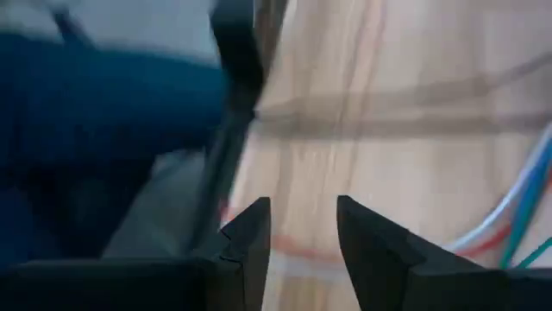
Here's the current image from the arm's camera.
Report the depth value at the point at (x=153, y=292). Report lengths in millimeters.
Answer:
35mm
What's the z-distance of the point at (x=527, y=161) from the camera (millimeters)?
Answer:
152mm
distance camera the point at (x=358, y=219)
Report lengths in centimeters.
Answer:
8.3cm
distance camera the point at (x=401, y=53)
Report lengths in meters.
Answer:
0.194m
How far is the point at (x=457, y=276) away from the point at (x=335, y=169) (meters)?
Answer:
0.114m
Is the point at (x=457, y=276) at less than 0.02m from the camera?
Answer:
no
